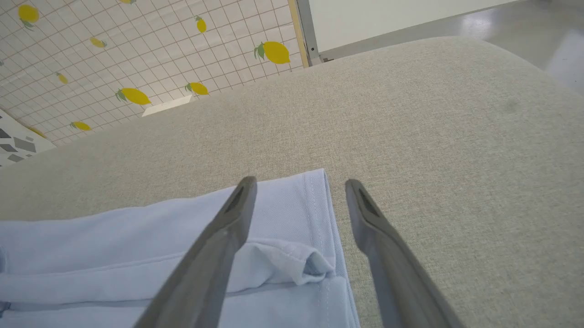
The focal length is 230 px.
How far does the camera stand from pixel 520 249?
143 millimetres

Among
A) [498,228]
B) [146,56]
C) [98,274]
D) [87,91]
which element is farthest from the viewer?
[87,91]

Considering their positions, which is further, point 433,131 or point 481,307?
point 433,131

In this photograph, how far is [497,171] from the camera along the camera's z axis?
179 mm

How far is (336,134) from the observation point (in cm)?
24.2

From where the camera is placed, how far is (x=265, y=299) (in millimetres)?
154

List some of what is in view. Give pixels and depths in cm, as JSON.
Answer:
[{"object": "garment", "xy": [160, 255], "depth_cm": 18.3}]

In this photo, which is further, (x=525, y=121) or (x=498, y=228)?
(x=525, y=121)

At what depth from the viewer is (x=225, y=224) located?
8.1 centimetres

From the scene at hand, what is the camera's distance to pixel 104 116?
0.943 meters

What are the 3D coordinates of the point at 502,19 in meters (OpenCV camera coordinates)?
(0.915, -0.629, 0.950)

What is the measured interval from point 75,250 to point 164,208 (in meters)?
0.092

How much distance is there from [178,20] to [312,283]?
0.854 meters

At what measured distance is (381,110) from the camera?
0.251m

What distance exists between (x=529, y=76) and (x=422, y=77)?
0.115 meters

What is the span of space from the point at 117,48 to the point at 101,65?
0.361ft

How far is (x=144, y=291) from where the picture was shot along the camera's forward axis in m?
0.167

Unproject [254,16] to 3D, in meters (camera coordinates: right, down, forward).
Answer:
(-0.124, -0.464, 0.710)
